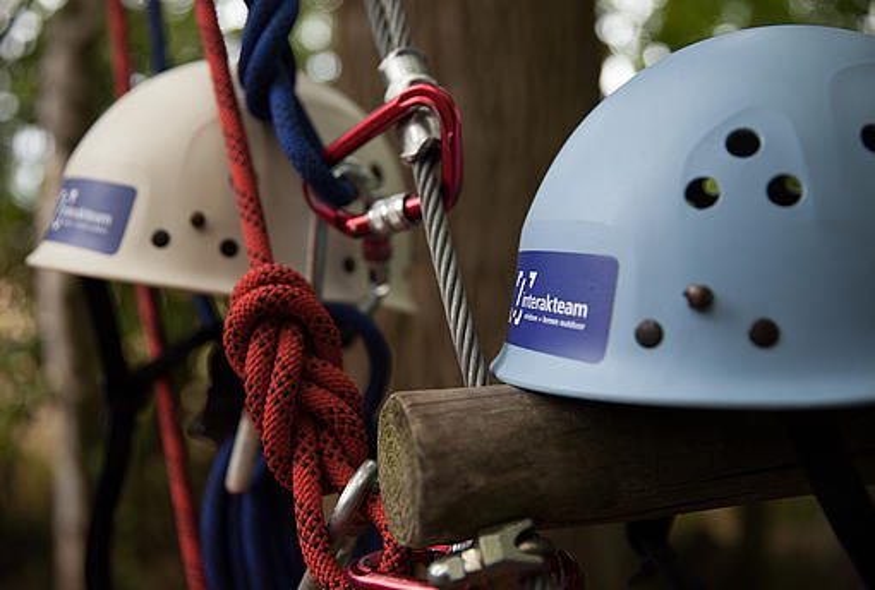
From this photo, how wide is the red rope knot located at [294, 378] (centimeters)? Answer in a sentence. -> A gripper closing on the red rope knot located at [294, 378] needs an opening of about 5.5 cm.
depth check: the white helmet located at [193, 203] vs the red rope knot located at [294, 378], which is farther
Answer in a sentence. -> Given the white helmet located at [193, 203] and the red rope knot located at [294, 378], the farther one from the lens is the white helmet.
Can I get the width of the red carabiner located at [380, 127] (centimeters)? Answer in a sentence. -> The true width of the red carabiner located at [380, 127] is 6.8 cm.
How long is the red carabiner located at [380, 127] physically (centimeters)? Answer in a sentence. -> Measured along its longest side, the red carabiner located at [380, 127] is about 9.8 cm.
